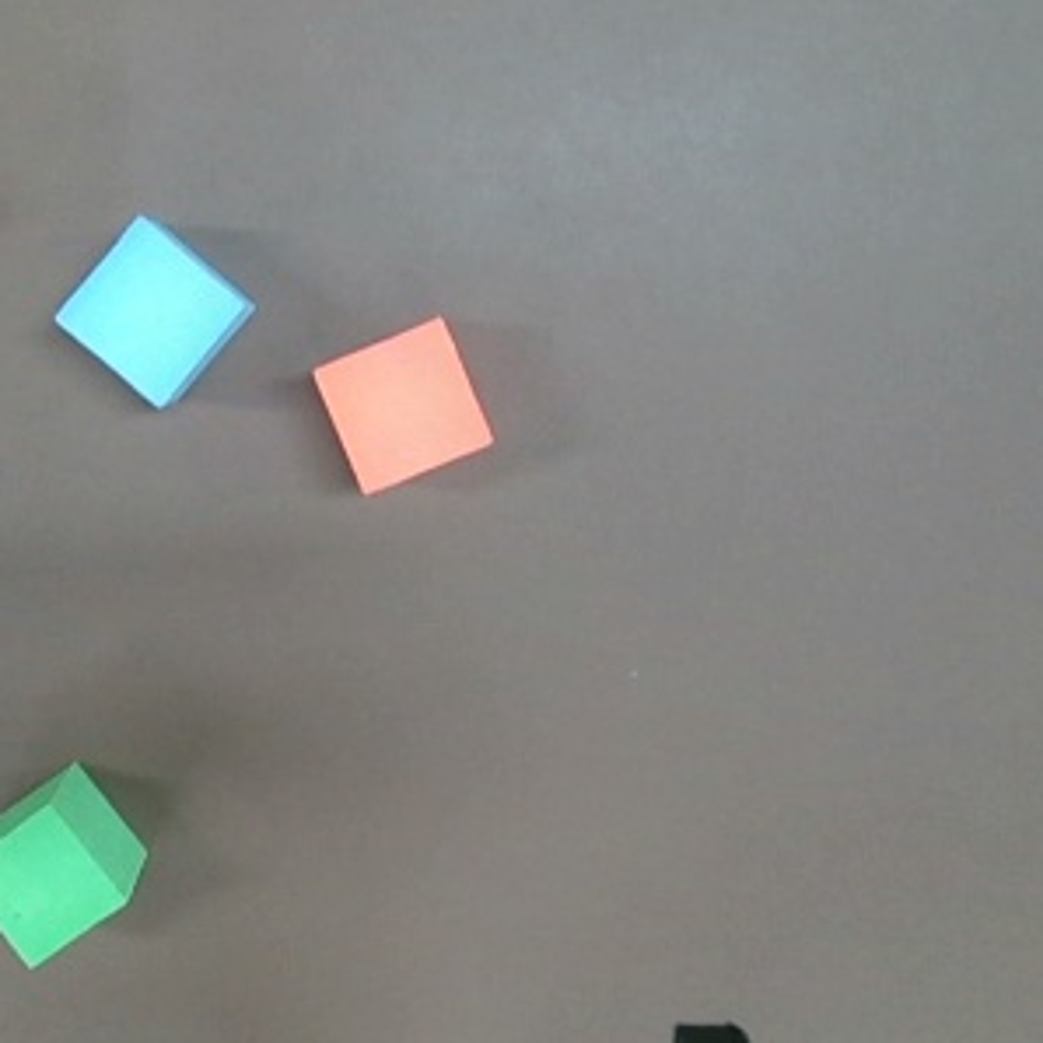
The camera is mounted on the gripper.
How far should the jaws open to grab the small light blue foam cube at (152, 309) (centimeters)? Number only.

6.2

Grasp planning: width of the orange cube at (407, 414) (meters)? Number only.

0.062

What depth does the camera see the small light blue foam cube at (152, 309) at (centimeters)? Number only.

59.1

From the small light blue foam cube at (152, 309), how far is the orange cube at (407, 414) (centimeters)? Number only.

12.1

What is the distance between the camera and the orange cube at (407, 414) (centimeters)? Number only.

60.0

